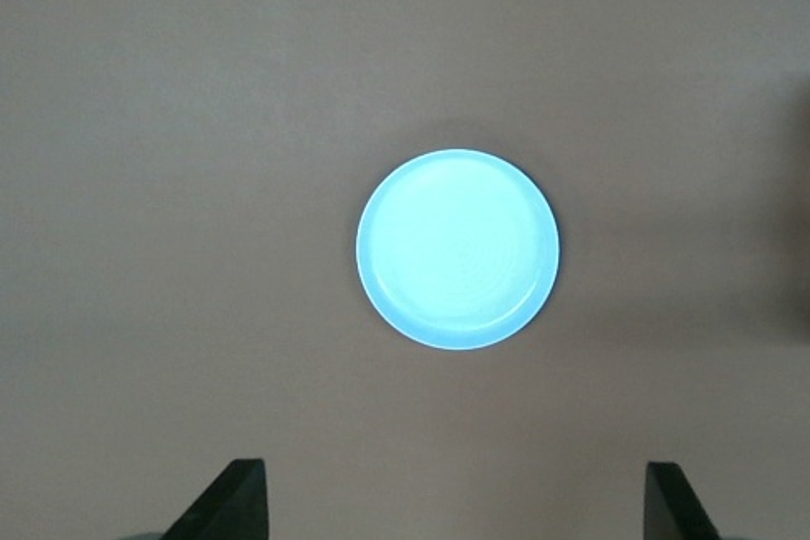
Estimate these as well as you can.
What's the range from the camera to the blue plate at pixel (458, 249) (inches)? Format: JSON -> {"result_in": 23.8}
Compute the up-down displacement of the blue plate from the gripper's pointing axis in the tool frame. Answer in inches. Format: JSON Positive means up. -> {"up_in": 1.2}
